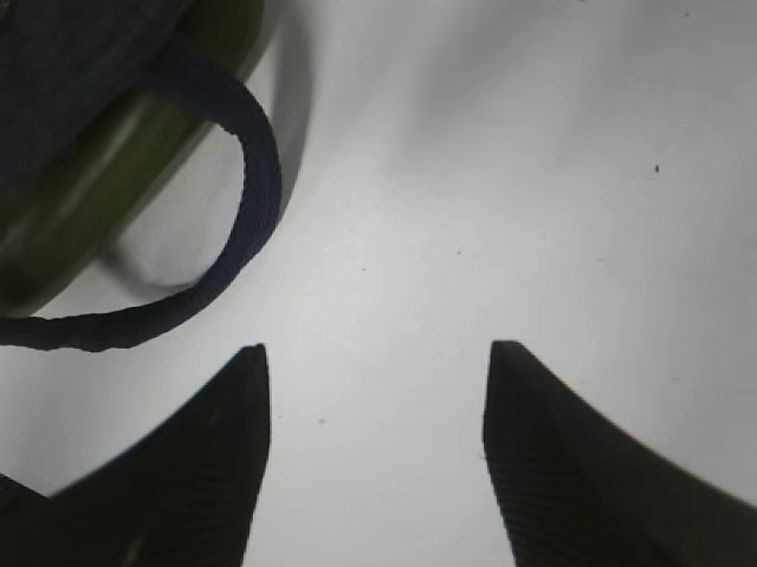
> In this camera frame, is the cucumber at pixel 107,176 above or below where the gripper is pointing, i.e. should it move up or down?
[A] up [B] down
A
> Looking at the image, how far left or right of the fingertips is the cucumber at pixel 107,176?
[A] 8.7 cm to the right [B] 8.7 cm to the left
B
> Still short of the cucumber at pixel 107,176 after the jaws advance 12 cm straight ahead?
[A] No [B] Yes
A
